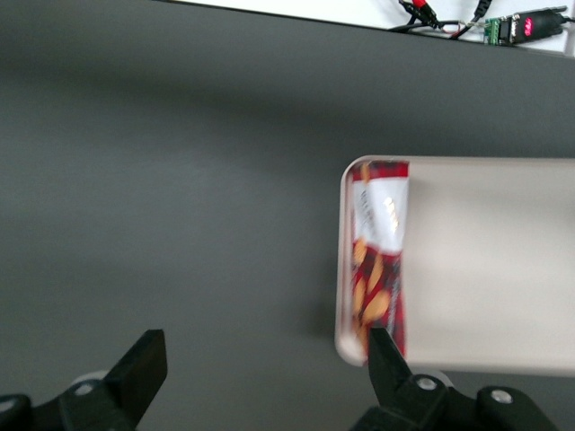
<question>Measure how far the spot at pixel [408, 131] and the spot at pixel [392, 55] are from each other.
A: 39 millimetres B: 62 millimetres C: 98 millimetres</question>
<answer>C</answer>
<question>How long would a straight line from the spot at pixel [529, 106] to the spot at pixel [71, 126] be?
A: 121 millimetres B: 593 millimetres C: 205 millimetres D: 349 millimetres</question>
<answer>B</answer>
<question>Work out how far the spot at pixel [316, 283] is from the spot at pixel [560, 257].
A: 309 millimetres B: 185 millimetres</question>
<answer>A</answer>
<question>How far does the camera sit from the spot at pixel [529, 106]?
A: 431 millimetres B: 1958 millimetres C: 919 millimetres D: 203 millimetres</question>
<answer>A</answer>
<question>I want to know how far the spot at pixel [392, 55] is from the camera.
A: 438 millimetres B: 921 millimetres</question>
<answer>A</answer>
